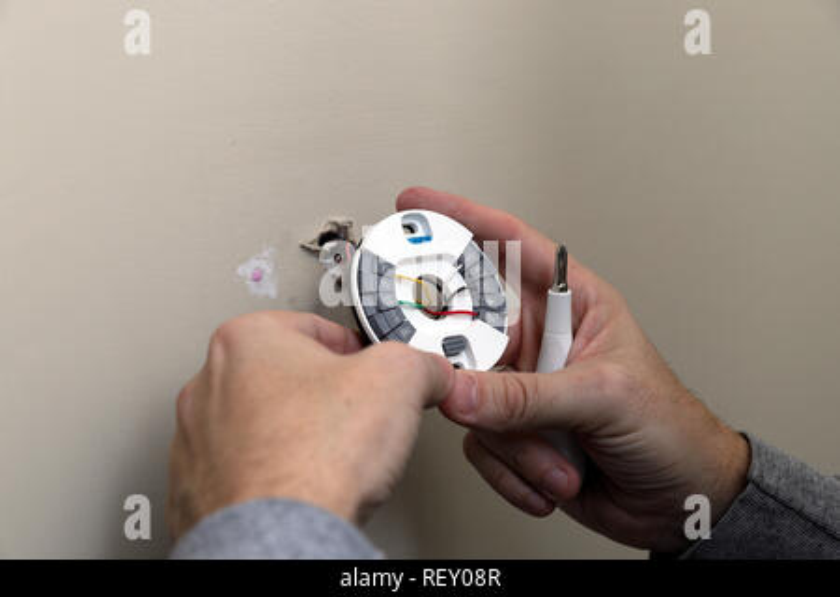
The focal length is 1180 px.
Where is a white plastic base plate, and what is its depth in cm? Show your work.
Location: (445, 280)
Endpoints: (364, 236), (503, 351)
Apparent size = √((503 − 364)² + (351 − 236)²) = 180 px
Physical size ≈ 9.8 cm
Depth = focal length × physical size / apparent size = 1180 × 9.8 / 180 = 64.2 cm
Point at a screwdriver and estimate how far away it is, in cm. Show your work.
Location: (559, 351)
Endpoints: (559, 247), (581, 478)
Apparent size = √((581 − 559)² + (478 − 247)²) = 232 px
Physical size ≈ 12.9 cm
Depth = focal length × physical size / apparent size = 1180 × 12.9 / 232 = 65.6 cm
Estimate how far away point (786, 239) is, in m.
0.852
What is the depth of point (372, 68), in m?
0.668
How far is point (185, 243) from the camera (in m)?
0.623
